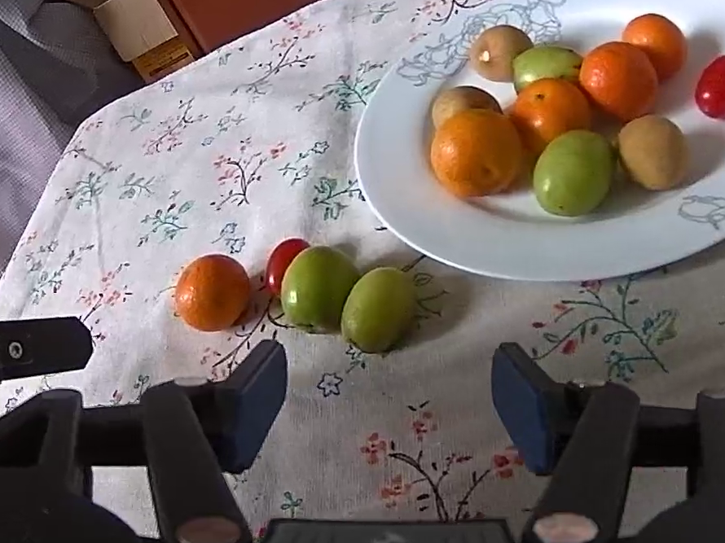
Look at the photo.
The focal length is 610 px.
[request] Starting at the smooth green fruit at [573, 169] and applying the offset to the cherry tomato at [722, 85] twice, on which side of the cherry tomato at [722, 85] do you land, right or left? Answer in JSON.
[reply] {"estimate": "right"}
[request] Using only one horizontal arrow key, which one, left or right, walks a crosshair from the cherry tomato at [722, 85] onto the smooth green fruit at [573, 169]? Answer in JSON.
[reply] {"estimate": "left"}
